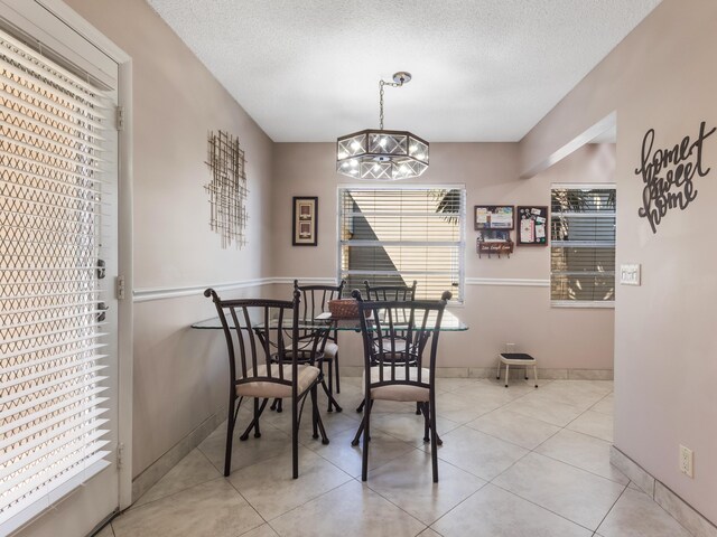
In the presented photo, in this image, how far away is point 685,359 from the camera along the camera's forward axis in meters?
1.59

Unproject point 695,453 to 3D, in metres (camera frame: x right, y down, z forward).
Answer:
(1.51, 0.83, 1.53)

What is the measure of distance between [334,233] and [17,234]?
9.45ft

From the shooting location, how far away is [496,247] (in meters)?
3.76

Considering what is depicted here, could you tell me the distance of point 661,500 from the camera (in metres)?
1.72

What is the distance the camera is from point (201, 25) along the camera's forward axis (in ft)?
6.54

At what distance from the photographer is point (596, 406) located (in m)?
3.01

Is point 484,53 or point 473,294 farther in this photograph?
point 473,294

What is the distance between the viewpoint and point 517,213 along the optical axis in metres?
3.78

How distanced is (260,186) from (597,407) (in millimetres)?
3761

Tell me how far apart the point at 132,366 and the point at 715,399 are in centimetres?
264

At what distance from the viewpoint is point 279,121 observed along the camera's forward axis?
332 centimetres

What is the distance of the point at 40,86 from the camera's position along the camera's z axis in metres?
1.24

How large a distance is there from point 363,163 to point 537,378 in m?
2.99

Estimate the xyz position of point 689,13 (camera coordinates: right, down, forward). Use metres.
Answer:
(1.54, -1.19, 1.59)

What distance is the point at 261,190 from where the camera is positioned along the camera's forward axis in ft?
11.7

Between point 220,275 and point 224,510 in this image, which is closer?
point 224,510

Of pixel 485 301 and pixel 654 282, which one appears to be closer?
pixel 654 282

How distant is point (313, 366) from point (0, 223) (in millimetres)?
1689

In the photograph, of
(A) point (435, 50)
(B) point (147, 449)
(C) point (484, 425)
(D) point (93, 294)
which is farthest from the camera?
(C) point (484, 425)

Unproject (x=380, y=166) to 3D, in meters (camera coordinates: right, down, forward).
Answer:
(0.16, -0.77, 2.57)

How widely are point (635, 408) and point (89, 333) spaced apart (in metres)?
2.81

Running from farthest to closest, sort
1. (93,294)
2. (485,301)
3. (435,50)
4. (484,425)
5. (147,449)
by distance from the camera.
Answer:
(485,301) > (484,425) > (435,50) > (147,449) > (93,294)
